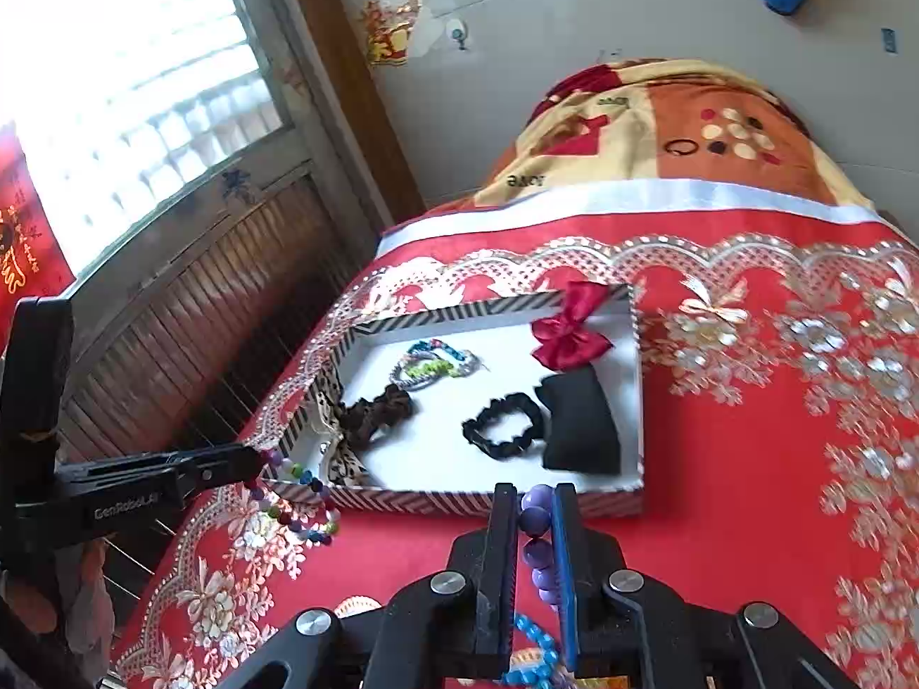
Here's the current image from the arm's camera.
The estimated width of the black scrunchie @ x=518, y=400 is 2.3 inches.
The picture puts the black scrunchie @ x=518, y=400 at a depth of 14.2 inches.
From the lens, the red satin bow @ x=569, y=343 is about 14.6 inches away.
